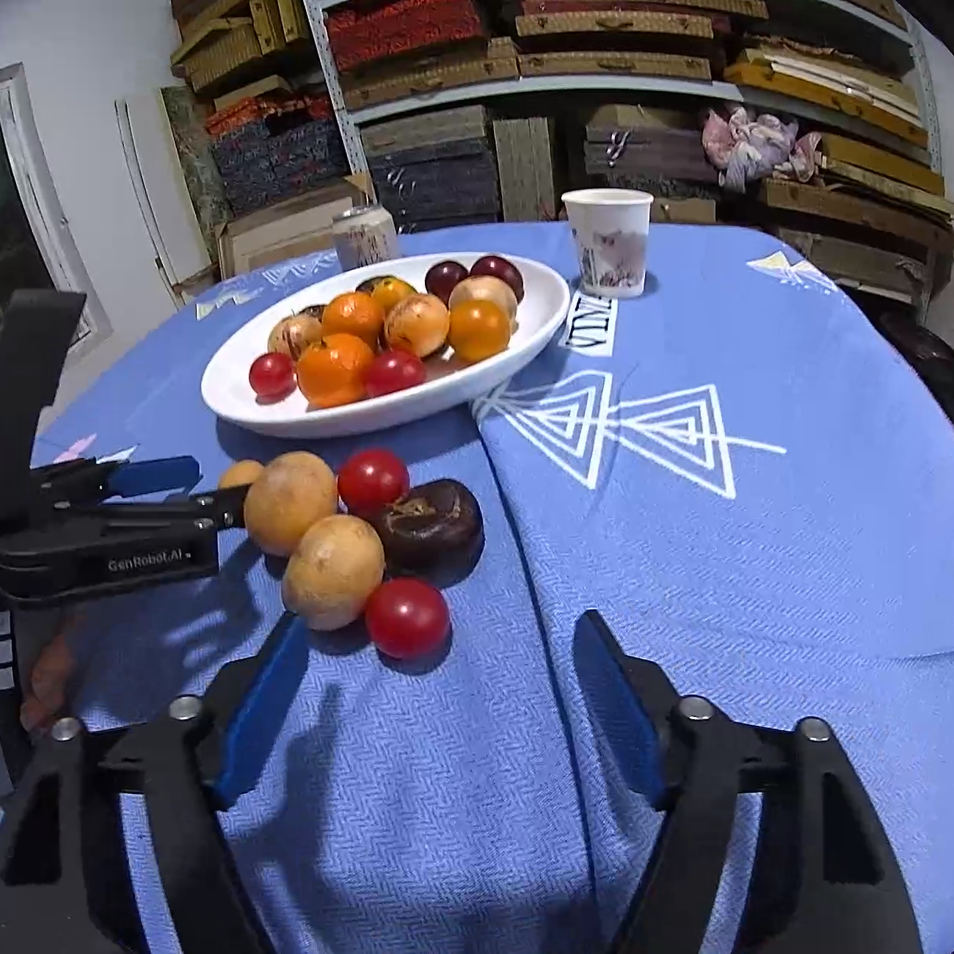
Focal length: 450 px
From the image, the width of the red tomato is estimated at 1.1 inches.
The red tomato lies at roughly 5.3 inches from the camera.
